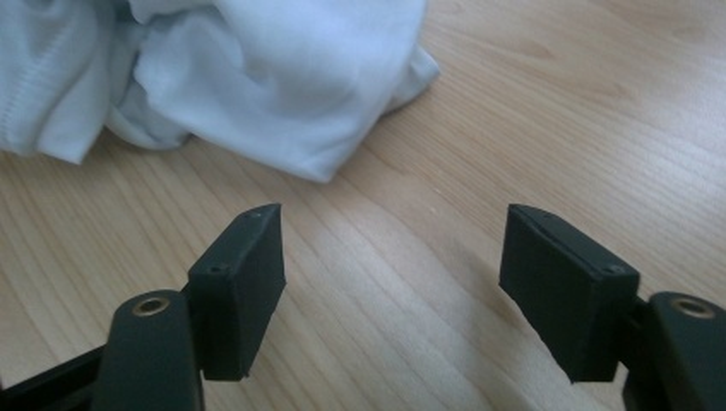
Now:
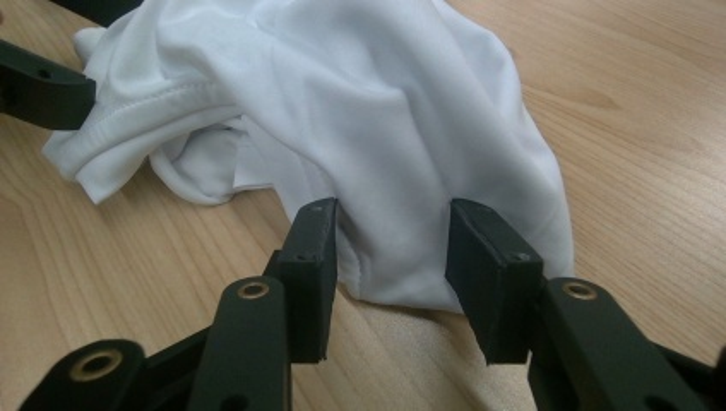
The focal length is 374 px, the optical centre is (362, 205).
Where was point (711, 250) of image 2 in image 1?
[625, 179]
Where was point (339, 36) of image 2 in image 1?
out of view
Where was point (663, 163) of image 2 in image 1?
[590, 106]
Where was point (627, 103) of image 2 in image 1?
[561, 53]
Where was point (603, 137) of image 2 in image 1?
[538, 84]
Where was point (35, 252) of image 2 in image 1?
out of view
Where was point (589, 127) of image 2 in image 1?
[526, 75]
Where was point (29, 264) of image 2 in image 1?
out of view
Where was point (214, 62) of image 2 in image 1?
out of view
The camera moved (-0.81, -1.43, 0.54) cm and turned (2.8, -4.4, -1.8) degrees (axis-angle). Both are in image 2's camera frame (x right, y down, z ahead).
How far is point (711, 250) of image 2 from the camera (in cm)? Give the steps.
In image 1: (625, 179)
Lens distortion: small
With the camera's turn undone = (625, 179) rotated by (-2.8, 4.4, 1.8) degrees = (670, 206)
Shift in y = 206 - 250 = -44 px
Pixels from centre = 206 - 205 = 1 px
Depth = (focal length × move down - pixels from centre × move ahead) / shift = (374 × (-1.43) - 1 × 0.54) / (-44) = (-534.82 - 0.54) / (-44) = -535.36 / (-44) = 12.2 cm
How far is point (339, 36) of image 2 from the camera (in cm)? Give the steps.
In image 1: out of view, so can't triangulate
Depth by eye ≈ 8.4 cm
